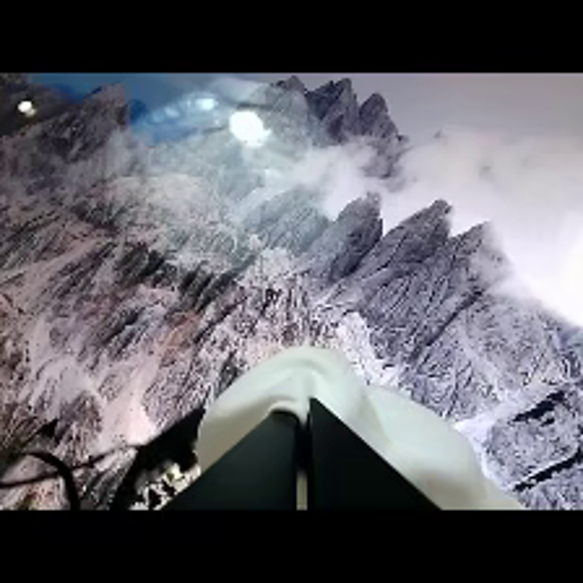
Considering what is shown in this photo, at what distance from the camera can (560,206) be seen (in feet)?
1.737

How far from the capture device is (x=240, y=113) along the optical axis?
2.152ft

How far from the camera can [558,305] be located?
508 mm

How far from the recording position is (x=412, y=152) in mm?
589

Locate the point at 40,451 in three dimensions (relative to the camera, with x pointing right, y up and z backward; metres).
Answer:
(-0.197, -0.117, -0.544)

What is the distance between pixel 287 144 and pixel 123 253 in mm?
205

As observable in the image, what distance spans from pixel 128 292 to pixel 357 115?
29.6 cm

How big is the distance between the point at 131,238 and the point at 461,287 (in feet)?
1.082

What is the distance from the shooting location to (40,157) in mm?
689

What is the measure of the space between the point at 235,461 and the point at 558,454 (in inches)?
16.65

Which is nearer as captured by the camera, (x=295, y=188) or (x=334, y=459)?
(x=334, y=459)

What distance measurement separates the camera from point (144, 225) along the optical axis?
0.624 metres

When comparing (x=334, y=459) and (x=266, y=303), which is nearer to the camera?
(x=334, y=459)

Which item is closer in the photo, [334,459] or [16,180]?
[334,459]

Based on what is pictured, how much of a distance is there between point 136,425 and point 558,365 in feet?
1.187

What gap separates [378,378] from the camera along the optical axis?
1.685 ft

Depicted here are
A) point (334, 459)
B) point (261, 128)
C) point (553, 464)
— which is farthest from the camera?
point (261, 128)

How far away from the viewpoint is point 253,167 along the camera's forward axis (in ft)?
2.044

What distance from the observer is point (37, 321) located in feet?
1.975

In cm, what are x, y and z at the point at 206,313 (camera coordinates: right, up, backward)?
(-4.8, 0.9, -56.9)

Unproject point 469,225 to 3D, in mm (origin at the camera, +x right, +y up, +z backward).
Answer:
(195, 90, -550)

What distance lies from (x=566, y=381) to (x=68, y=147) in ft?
1.853

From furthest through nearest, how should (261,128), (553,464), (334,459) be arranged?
(261,128) > (553,464) > (334,459)
